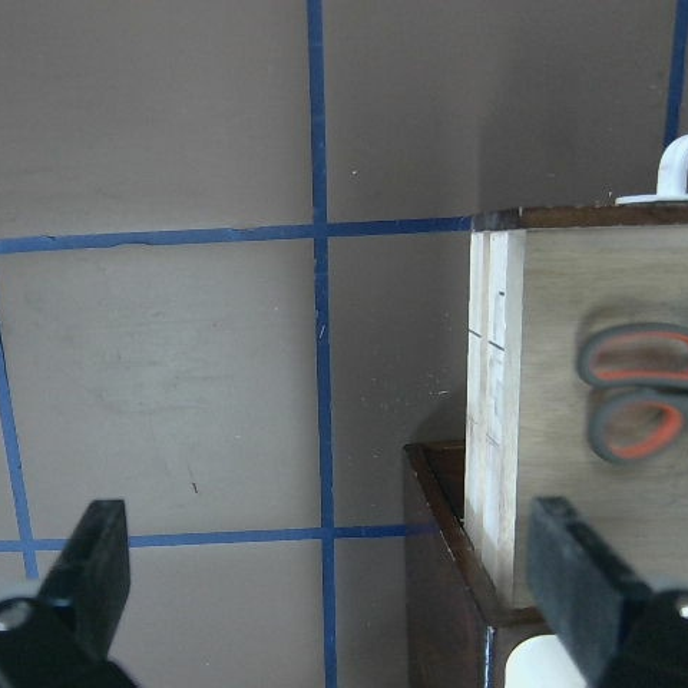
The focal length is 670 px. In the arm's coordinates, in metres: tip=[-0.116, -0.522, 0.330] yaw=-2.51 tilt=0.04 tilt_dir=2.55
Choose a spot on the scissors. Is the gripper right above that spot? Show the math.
Scissors: at (674, 371)
Where the gripper would land: (299, 285)
Error right in the picture: about 0.203 m
Error up in the picture: about -0.032 m
Picture right, in the arm's axes = (cos(yaw), sin(yaw)) = (cos(-2.51), sin(-2.51)) = (-0.807, -0.590)
Picture up, in the arm's axes = (-sin(yaw), cos(yaw)) = (0.590, -0.807)
Move = error right * picture right + error up * picture up = 0.203 * (-0.807, -0.590) + (-0.032) * (0.590, -0.807) = (-0.183, -0.094) m
New position = tip + move = (-0.116, -0.522) + (-0.183, -0.094) = (-0.299, -0.616) m
Length of the move = sqrt((-0.183)^2 + (-0.094)^2) = 0.206 m
Lined up (within 0.02 m)? 0.206 >= 0.02, so no
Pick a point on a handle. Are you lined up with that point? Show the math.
Handle: at (677, 156)
Where the gripper would land: (299, 285)
Error right in the picture: about 0.177 m
Error up in the picture: about 0.081 m
Picture right, in the arm's axes = (cos(yaw), sin(yaw)) = (cos(-2.51), sin(-2.51)) = (-0.807, -0.590)
Picture up, in the arm's axes = (-sin(yaw), cos(yaw)) = (0.590, -0.807)
Move = error right * picture right + error up * picture up = 0.177 * (-0.807, -0.590) + 0.081 * (0.590, -0.807) = (-0.095, -0.170) m
New position = tip + move = (-0.116, -0.522) + (-0.095, -0.170) = (-0.211, -0.692) m
Length of the move = sqrt((-0.095)^2 + (-0.170)^2) = 0.195 m
Lined up (within 0.02 m)? 0.195 >= 0.02, so no
